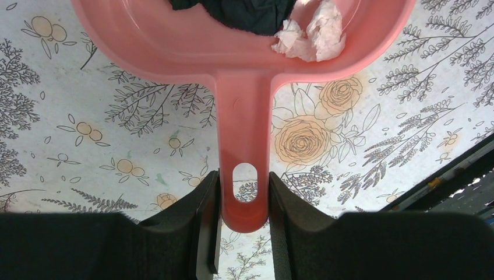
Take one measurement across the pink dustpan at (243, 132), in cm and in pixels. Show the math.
Real span ≈ 10.5 cm
Edge pixels: (243, 31), (243, 232)
Span in the image = 232 − 31 = 201 px
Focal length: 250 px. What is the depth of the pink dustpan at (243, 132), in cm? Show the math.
Depth = focal length × real span / span in the image = 250 × 10.5 / 201 = 13.1 cm
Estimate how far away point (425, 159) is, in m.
0.191
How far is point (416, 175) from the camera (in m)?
0.199
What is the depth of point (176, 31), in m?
0.126
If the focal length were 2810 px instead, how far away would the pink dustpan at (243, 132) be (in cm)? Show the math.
Depth = focal length × real span / span in the image = 2810 × 10.5 / 201 = 146.8 cm
